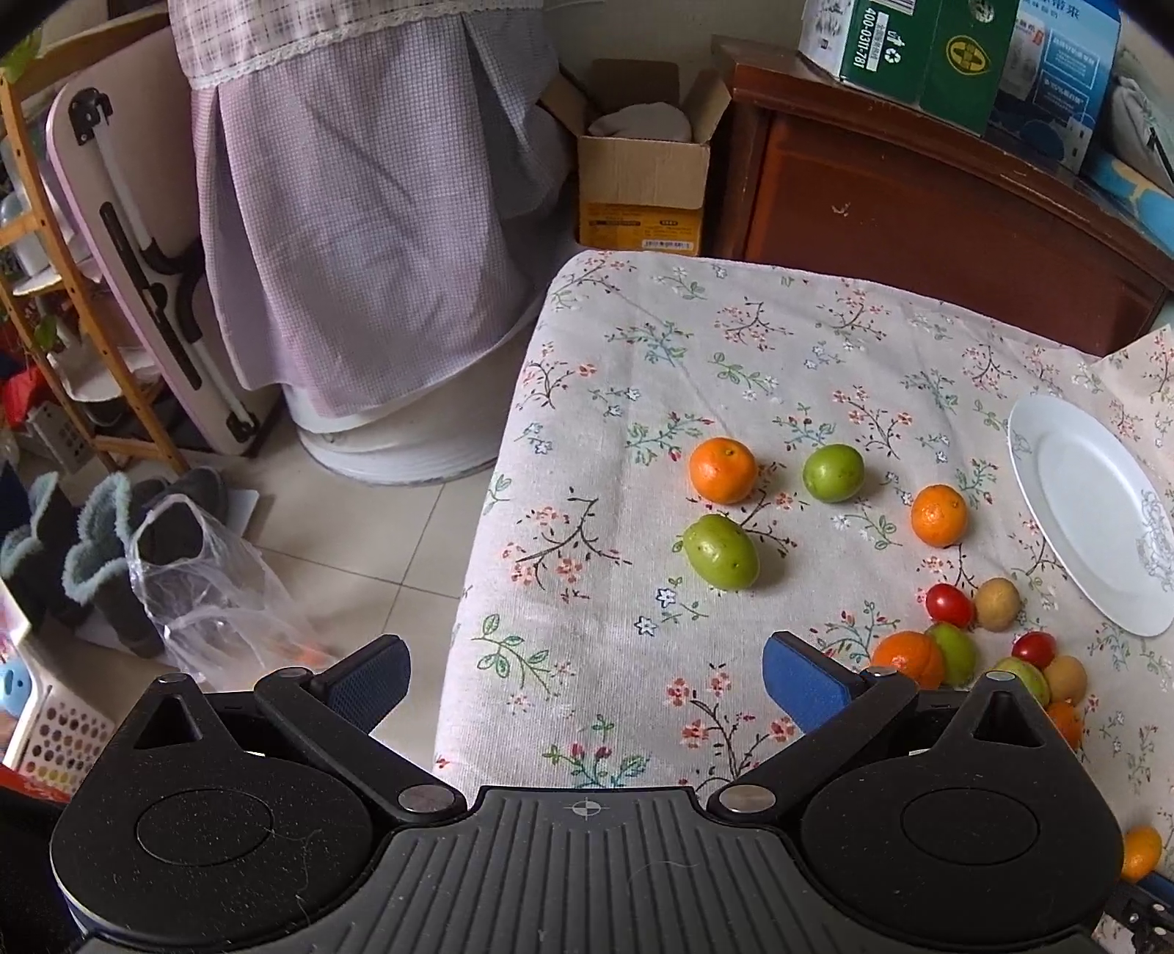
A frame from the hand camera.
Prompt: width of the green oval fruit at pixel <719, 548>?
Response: 3.6 centimeters

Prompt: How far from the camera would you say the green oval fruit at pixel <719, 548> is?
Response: 22.2 centimeters

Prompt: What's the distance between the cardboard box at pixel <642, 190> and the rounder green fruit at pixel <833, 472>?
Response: 36.6 centimeters

